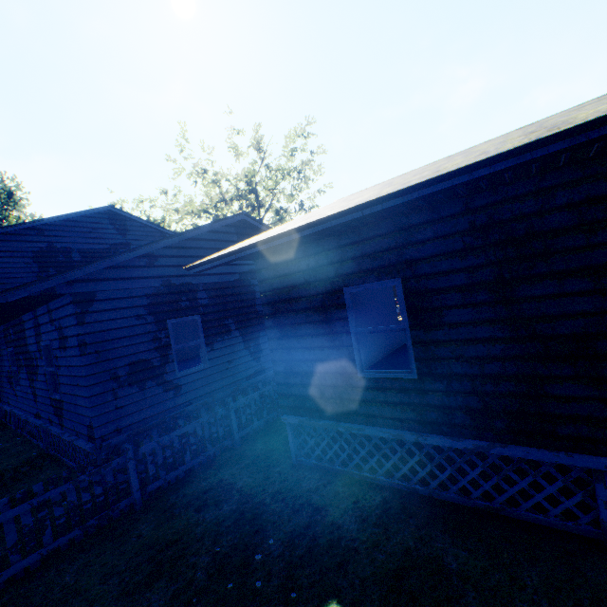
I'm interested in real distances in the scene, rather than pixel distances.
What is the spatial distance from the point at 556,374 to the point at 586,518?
1.85 meters

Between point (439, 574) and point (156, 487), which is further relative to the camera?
point (156, 487)

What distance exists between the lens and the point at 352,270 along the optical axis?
5.21 m

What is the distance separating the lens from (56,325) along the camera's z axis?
749 centimetres

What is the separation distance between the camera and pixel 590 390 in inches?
139

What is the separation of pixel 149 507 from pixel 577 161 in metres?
8.61

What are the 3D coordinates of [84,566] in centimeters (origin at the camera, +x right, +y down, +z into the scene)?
(-339, 408, 470)

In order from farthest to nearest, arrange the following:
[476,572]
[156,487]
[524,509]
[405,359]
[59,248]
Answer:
[59,248] → [405,359] → [156,487] → [524,509] → [476,572]

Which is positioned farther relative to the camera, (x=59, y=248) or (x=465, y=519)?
(x=59, y=248)

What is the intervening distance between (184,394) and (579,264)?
28.5 feet

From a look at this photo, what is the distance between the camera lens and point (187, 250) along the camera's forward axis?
9086 millimetres

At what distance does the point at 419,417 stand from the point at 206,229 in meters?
7.55

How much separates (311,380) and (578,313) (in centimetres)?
419

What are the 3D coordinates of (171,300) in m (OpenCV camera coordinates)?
(-3.70, -0.09, 8.49)

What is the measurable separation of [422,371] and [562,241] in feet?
7.94

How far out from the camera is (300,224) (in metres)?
4.53

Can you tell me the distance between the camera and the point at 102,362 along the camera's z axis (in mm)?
7016

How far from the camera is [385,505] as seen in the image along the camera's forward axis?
4898mm

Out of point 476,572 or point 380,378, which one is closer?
point 476,572

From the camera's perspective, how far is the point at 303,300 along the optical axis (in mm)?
5930

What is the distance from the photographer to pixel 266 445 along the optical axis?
770cm

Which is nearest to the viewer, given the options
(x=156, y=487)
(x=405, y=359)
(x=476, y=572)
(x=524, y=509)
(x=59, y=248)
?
(x=476, y=572)

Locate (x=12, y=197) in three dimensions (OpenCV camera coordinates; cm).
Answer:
(-5301, -1928, 5534)
